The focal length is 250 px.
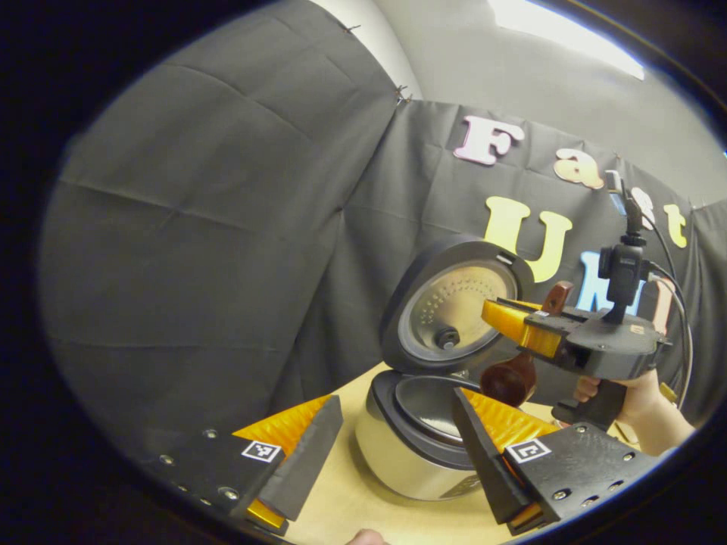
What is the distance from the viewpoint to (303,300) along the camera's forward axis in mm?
925

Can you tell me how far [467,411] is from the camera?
99 millimetres

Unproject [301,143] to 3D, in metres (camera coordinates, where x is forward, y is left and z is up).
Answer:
(0.724, 0.237, 0.511)

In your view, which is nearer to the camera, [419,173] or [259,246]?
[259,246]

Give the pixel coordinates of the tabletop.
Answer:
[367, 507]

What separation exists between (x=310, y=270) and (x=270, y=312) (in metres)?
0.244

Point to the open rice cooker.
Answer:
[413, 446]

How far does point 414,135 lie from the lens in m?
1.036

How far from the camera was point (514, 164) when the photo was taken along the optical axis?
851 millimetres

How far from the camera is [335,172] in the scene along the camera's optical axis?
91.0cm

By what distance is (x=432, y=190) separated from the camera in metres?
0.966

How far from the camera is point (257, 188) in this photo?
652 millimetres

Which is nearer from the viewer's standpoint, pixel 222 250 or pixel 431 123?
pixel 222 250

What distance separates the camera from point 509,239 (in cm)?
80.8

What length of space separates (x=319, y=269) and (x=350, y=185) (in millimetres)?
439

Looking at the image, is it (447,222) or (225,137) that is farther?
(447,222)

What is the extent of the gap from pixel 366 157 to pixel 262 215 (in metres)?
0.634

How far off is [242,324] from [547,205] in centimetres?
127.5

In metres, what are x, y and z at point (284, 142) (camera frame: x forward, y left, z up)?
(0.668, 0.279, 0.483)
